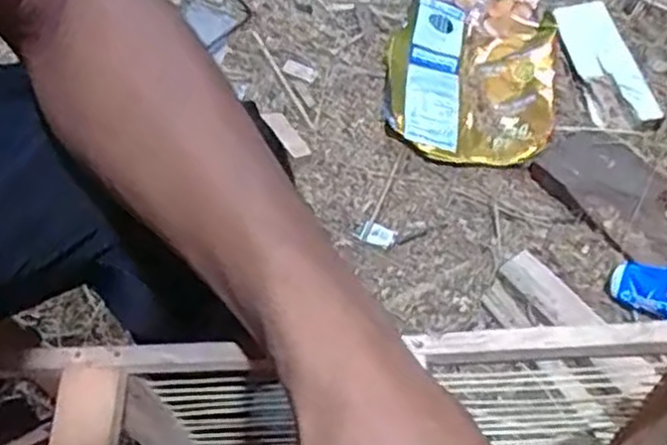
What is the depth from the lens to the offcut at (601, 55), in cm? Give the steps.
Edge pixels: (576, 4), (641, 124)
Real span across the view ≈ 19.1 cm
Apparent span = √((641 - 576)² + (124 - 4)²) = 136 px
Focal length ≈ 720 px
Depth = focal length · real span / apparent span = 720 · 19.1 / 136 = 101.1 cm
